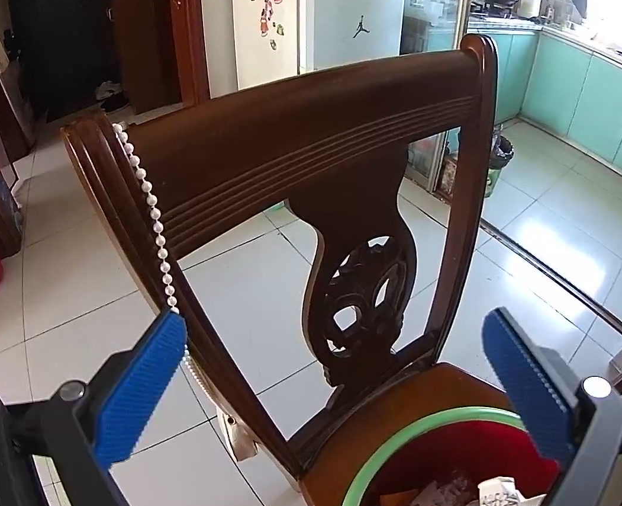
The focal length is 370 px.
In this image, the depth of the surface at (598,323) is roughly 1100mm.
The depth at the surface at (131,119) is 2349mm.
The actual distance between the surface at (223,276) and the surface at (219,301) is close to 118mm.
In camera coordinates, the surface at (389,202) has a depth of 350mm.
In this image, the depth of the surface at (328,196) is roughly 299mm.
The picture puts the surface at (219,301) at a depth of 1269mm.
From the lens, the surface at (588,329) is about 1089mm away.
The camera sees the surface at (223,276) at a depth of 1352mm.
